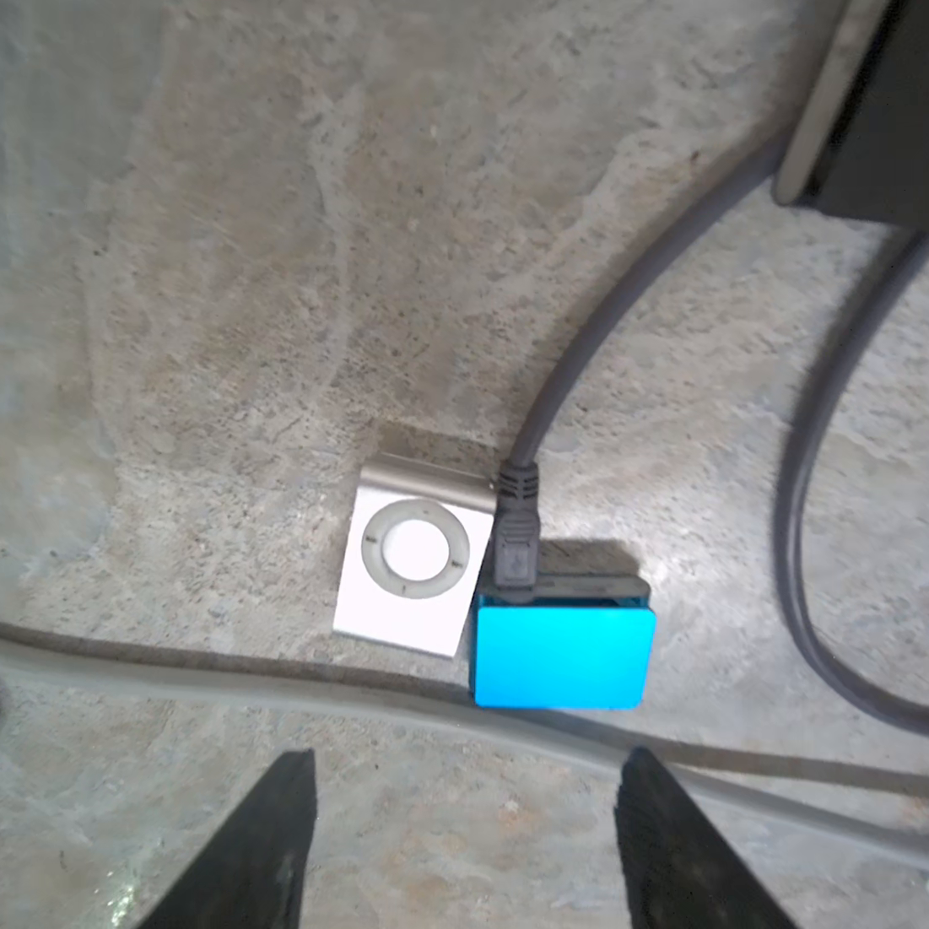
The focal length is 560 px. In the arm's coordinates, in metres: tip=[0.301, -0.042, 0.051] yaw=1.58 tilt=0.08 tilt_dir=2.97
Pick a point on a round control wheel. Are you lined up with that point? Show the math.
Round control wheel: at (415, 540)
Going straight down, the gripper lands at: (466, 636)
Offset right in the picture ≈ -0.011 m
Offset up in the picture ≈ 0.022 m
Picture right, in the arm's axes = (cos(yaw), sin(yaw)) = (cos(1.58), sin(1.58)) = (-0.009, 1.000)
Picture up, in the arm's axes = (-sin(yaw), cos(yaw)) = (-1.000, -0.009)
Move = offset right · picture right + offset up · picture up = -0.011 · (-0.009, 1.000) + 0.022 · (-1.000, -0.009) = (-0.022, -0.011) m
New position = tip + move = (0.301, -0.042) + (-0.022, -0.011) = (0.279, -0.053) m
Length of the move = √((-0.022)² + (-0.011)²) = 0.025 m
Lined up (within 0.02 m)? 0.025 ≥ 0.02, so no
